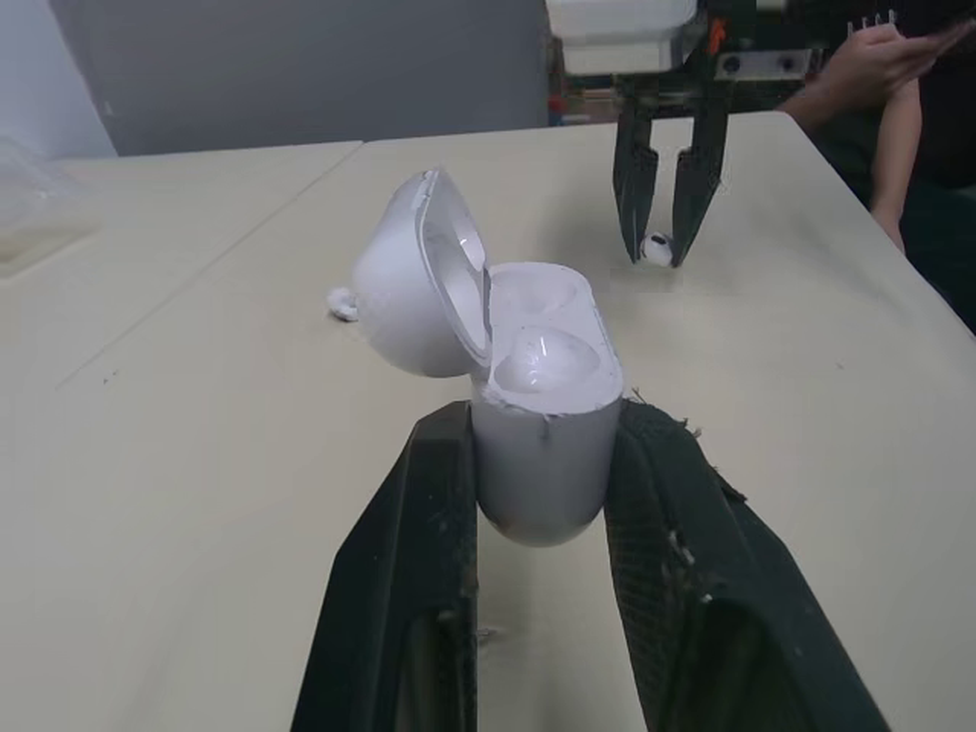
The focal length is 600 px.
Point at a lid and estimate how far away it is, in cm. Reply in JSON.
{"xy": [421, 285], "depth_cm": 7.5}
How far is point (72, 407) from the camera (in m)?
0.256
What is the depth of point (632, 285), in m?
0.285
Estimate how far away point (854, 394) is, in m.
0.212
